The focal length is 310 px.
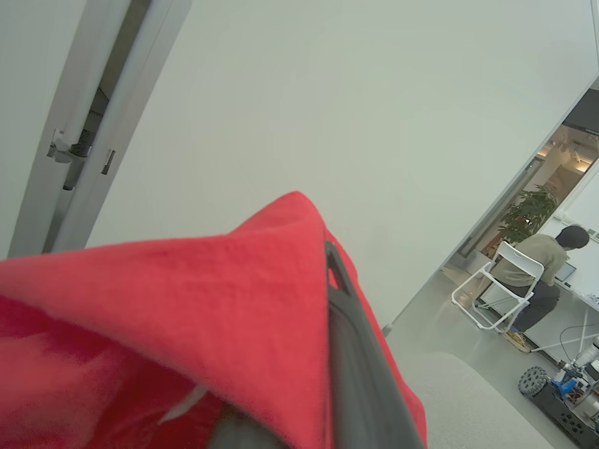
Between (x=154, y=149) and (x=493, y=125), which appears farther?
(x=493, y=125)

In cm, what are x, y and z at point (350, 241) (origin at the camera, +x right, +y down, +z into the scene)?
(12.3, 4.0, 72.8)

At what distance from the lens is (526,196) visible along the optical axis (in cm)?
368.6

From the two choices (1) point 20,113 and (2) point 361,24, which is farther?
(2) point 361,24

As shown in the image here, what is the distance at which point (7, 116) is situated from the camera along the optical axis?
0.33 meters

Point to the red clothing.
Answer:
(153, 325)

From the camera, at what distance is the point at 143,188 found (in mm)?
440

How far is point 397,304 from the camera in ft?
3.41

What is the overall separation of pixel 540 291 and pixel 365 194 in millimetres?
2750

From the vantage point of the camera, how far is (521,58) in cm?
64.9

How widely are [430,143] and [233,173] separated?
1.440ft

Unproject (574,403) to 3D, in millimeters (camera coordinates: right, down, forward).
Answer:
(1642, 1073, 1732)

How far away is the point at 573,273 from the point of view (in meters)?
2.73

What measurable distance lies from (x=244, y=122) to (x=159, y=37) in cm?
14.8

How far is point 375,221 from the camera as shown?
28.81 inches

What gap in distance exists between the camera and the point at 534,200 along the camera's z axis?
11.814ft

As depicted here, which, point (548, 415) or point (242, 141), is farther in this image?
point (548, 415)

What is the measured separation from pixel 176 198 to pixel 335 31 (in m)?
0.34
